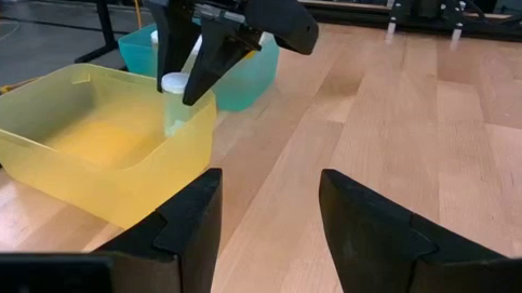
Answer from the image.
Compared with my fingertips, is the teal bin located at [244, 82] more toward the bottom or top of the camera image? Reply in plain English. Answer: The teal bin located at [244, 82] is closer to the top edge than the fingertips.
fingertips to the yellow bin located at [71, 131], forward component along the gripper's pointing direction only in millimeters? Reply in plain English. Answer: Estimated 264 mm.
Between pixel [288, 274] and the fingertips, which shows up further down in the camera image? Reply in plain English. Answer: Pixel [288, 274] is further down in the camera image.
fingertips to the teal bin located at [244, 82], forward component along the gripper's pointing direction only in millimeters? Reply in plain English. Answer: Estimated 290 mm.
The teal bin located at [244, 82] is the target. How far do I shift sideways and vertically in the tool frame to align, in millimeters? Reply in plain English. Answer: To center the teal bin located at [244, 82] on the tool axis, the gripper moves 6 mm to the left and 31 mm down.
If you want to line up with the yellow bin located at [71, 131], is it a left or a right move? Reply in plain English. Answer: Left!
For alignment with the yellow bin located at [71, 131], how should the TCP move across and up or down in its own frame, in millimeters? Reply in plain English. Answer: Move 197 mm to the left and 80 mm down.
